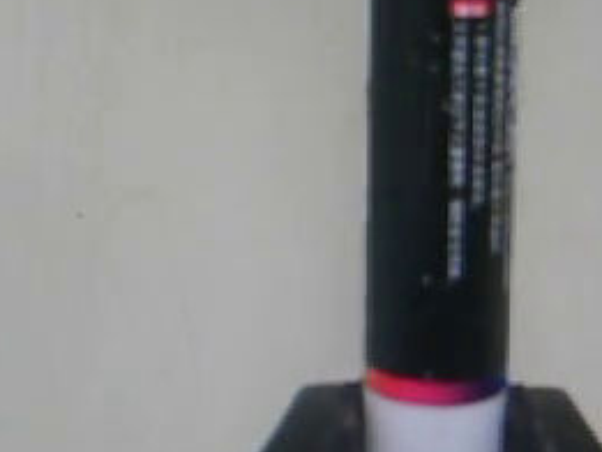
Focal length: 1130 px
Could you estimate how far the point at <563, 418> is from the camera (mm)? The point at <563, 418> sits about 106 mm away.
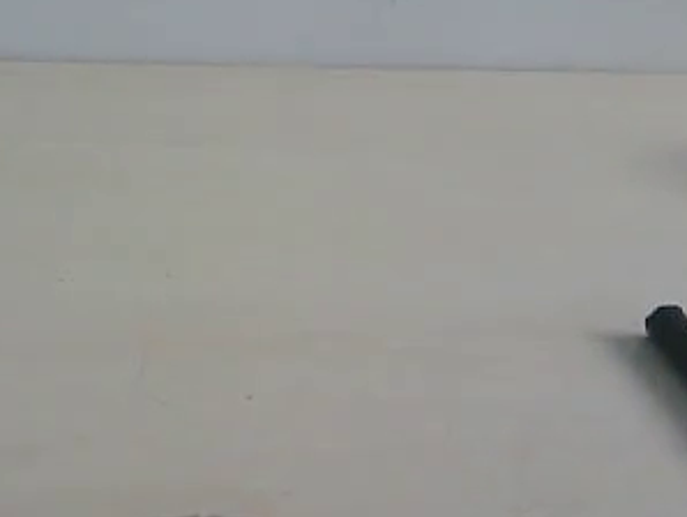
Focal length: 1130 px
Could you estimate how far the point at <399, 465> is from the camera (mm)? The point at <399, 465> sits about 404 mm away.
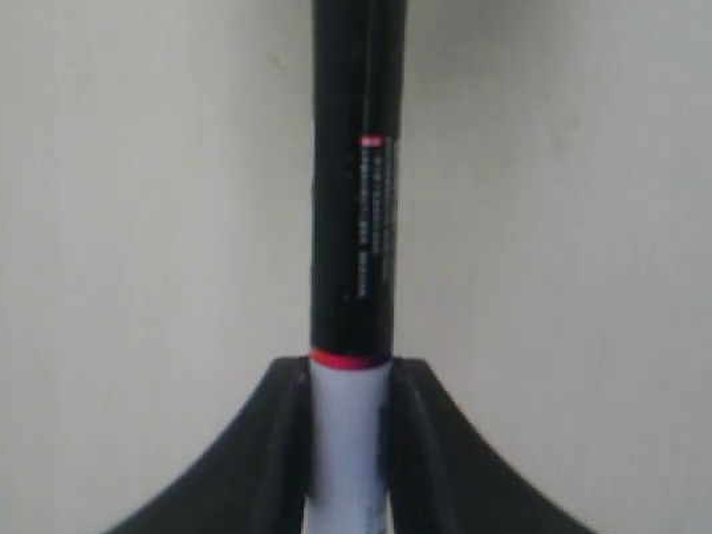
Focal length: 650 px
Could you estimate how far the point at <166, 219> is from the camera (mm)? The point at <166, 219> sits about 199 mm away.
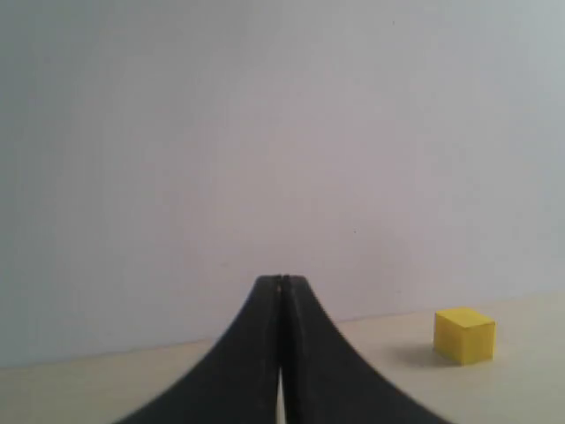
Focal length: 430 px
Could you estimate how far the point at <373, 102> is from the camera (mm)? The point at <373, 102> sits about 737 mm away.
